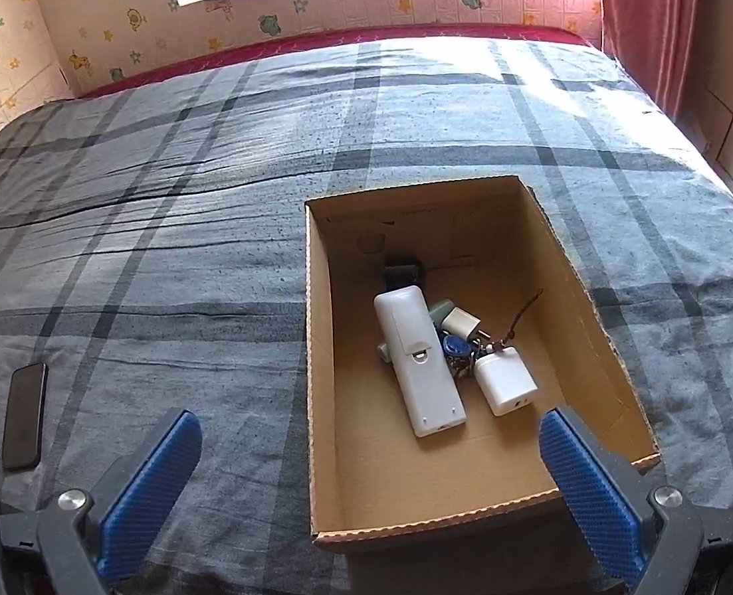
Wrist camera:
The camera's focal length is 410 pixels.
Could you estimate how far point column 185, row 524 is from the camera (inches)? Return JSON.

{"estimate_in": 11.6}

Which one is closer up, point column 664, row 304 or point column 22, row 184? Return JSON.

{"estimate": "point column 664, row 304"}

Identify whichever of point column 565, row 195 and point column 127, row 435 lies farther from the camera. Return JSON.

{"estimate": "point column 565, row 195"}

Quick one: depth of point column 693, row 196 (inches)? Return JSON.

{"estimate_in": 19.0}

